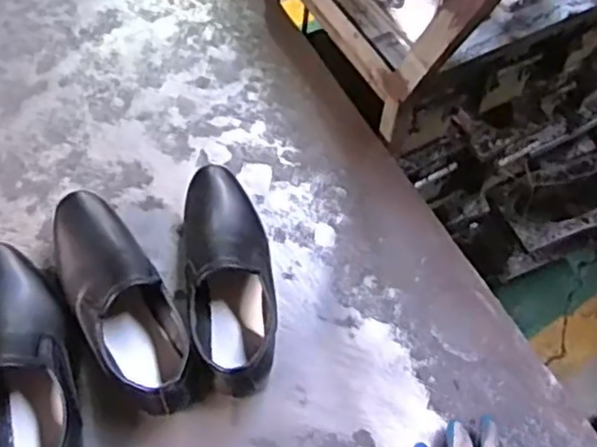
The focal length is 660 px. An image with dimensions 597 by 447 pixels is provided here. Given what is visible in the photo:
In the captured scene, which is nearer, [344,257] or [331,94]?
[344,257]

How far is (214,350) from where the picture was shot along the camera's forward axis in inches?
29.73

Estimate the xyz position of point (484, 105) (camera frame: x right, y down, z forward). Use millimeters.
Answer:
(318, -202, 1117)

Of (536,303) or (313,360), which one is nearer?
(313,360)

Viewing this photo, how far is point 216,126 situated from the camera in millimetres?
940

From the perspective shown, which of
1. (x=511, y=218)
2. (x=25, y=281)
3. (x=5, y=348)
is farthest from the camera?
(x=511, y=218)

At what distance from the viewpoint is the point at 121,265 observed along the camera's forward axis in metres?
0.771

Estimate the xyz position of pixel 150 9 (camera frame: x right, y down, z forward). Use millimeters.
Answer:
(-232, -336, 1052)

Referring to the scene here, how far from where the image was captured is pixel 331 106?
3.171 feet

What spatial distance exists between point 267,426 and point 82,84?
0.559 meters

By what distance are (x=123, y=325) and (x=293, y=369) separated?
0.202 m

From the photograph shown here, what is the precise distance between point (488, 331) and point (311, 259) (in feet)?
0.770

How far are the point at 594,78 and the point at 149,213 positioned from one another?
921 millimetres

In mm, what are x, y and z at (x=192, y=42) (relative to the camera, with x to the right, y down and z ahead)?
(-162, -277, 1019)

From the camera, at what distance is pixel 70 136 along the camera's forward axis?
91.6cm

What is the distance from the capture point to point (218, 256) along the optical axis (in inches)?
29.70

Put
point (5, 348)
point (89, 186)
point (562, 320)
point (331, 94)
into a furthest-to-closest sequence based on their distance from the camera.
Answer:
point (562, 320), point (331, 94), point (89, 186), point (5, 348)

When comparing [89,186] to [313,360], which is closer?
[313,360]

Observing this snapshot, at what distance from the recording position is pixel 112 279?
75.8cm

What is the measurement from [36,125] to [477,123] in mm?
701

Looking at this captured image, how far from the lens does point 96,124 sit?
0.931 metres

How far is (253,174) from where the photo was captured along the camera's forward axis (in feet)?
2.957

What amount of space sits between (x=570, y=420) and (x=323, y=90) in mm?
558
